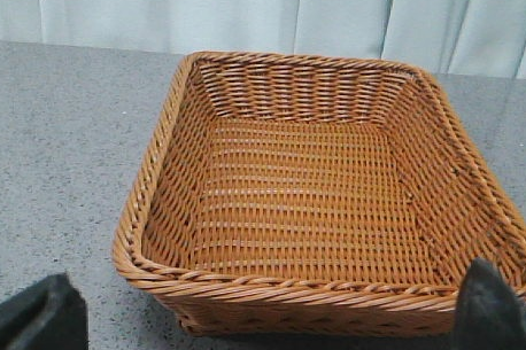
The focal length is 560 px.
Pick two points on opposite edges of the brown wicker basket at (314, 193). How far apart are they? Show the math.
Physical size ≈ 23.9 cm
Edge pixels: (131, 193), (505, 195)
Size in pixels = sqrt((505 - 131)^2 + (195 - 193)^2) = 374 px
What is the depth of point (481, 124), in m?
0.623
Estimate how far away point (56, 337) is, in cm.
8.9
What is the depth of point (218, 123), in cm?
54.4
